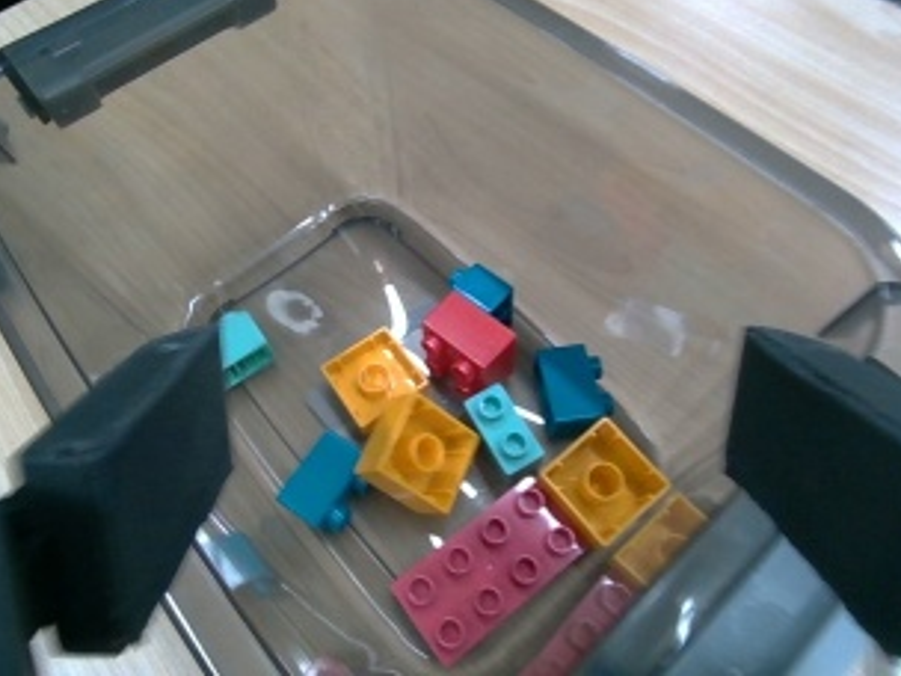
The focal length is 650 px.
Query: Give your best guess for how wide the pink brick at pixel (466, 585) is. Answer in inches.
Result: Something like 1.2 inches.
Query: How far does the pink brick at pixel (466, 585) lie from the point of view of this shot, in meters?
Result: It's roughly 0.216 meters from the lens.
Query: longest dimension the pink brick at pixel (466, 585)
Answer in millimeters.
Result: It measures roughly 59 millimeters.
